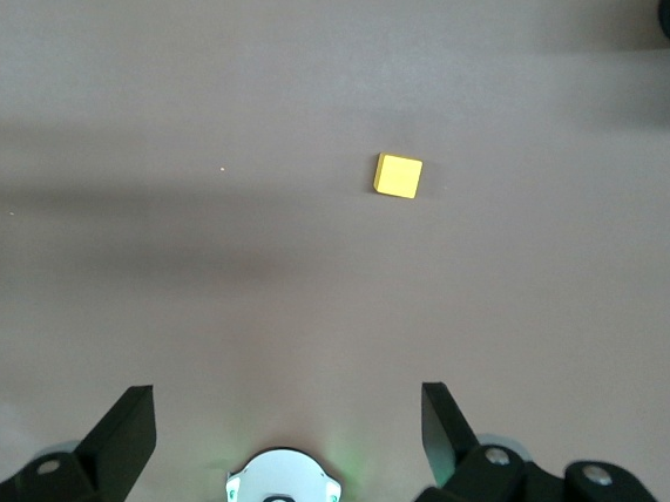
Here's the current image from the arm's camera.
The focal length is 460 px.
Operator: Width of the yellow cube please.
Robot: Approx. 5.4 cm
